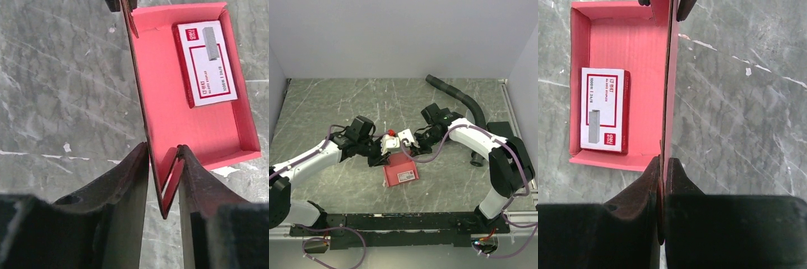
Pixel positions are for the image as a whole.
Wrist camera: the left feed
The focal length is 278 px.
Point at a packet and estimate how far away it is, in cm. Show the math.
Location: (206, 64)
Opposite edges: (196, 22), (213, 103)
Size in the image = √((213 - 196)² + (103 - 22)²) = 83 px
Actual size ≈ 6.8 cm
Depth = focal length · actual size / size in the image = 278 · 6.8 / 83 = 22.8 cm
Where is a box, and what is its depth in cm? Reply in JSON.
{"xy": [166, 89], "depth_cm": 23.1}
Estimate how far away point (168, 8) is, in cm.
21.4
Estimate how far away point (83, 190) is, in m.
0.085
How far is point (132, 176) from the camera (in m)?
0.099
